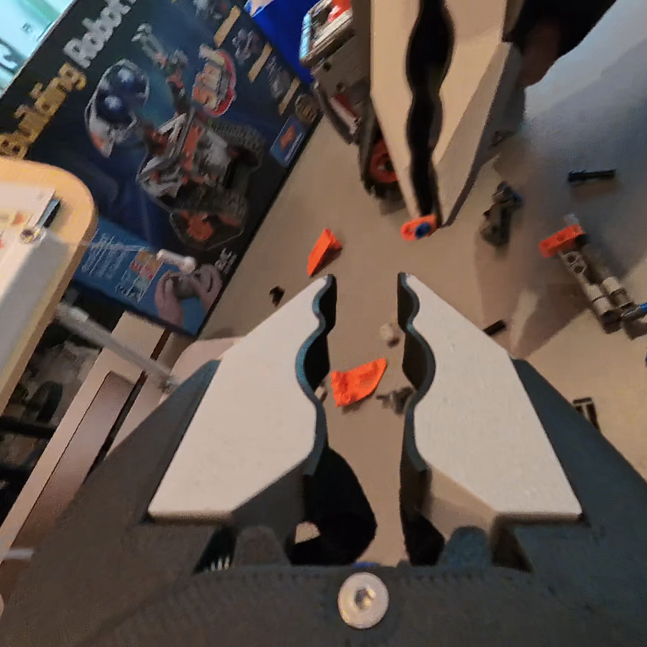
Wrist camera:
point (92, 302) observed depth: 53.5 inches
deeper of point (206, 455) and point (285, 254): Point (285, 254)
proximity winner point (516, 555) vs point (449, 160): Point (516, 555)
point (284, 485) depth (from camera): 2.7 inches
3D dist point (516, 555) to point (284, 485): 1.5 inches
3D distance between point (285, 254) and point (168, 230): 4.6 inches
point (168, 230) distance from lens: 16.4 inches
